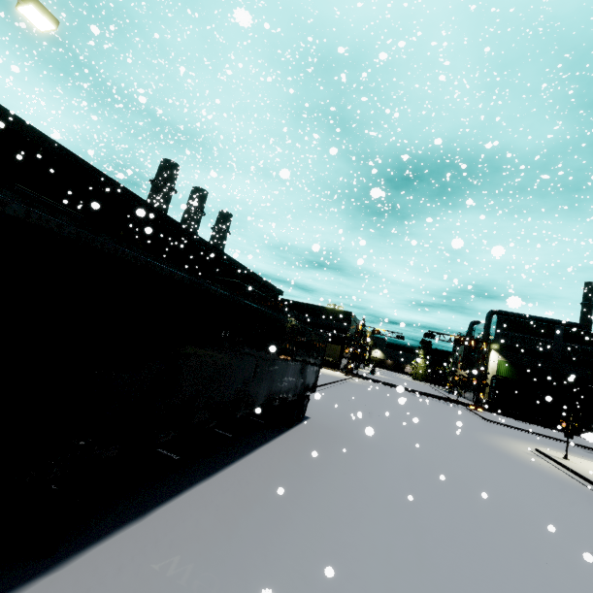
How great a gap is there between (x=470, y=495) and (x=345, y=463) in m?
3.96

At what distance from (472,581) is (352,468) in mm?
4312

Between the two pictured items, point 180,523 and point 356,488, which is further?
point 356,488

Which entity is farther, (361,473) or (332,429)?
(332,429)

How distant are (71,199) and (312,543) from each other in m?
22.6

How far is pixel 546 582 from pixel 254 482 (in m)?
6.01

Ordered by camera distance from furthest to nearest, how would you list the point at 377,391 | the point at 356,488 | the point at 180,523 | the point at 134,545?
the point at 377,391
the point at 356,488
the point at 180,523
the point at 134,545

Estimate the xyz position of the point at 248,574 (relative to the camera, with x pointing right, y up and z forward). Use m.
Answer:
(-0.67, -3.95, 4.41)

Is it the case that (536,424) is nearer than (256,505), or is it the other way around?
(256,505)

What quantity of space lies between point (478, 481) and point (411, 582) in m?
8.08

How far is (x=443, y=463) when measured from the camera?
12526 mm

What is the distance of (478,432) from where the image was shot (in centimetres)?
2337

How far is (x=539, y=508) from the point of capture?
10.0 m

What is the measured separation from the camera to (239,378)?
7.43 m

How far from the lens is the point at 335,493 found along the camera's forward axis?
7549mm

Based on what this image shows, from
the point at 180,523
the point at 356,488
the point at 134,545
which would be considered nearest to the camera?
the point at 134,545

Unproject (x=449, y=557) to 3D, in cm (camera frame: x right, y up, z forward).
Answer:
(297, -506, 601)

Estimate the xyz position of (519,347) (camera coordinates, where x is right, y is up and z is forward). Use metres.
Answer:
(35.36, -8.19, 49.13)

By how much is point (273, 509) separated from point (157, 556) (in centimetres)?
248

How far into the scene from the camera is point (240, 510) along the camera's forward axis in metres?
5.88

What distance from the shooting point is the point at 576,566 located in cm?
688

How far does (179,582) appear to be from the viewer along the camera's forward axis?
13.0 feet

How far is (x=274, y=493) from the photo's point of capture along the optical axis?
685 cm
